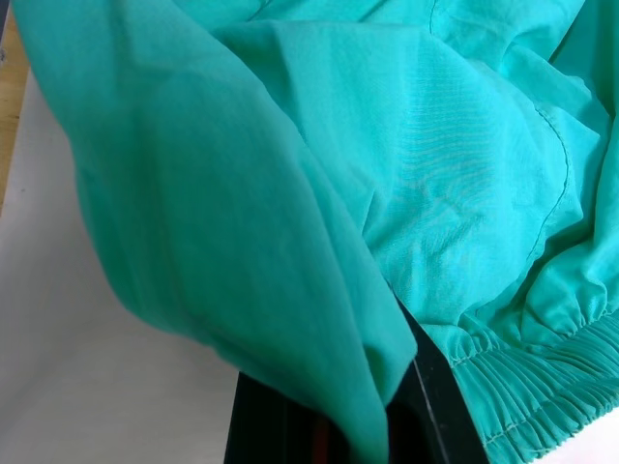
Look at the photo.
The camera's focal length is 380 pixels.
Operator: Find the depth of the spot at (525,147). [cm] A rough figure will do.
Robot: It's 11 cm away.
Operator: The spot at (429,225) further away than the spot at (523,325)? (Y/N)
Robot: N.
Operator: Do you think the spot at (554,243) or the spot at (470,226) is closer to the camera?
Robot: Looks like the spot at (470,226).
